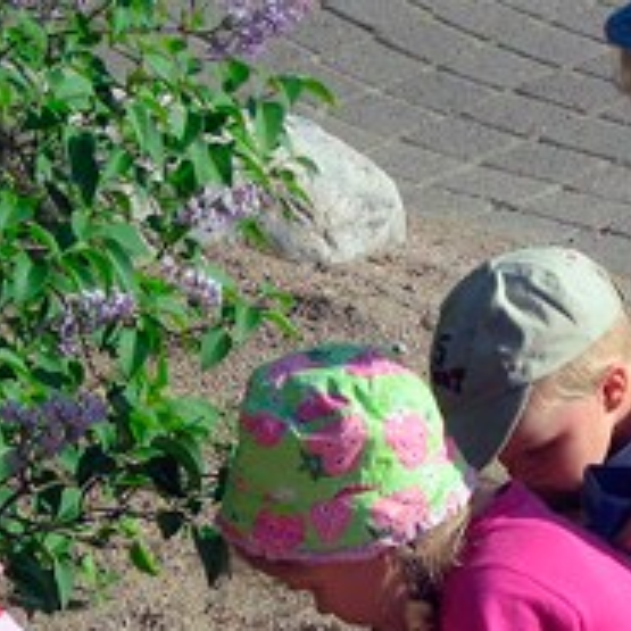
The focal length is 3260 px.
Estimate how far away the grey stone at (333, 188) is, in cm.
675.8
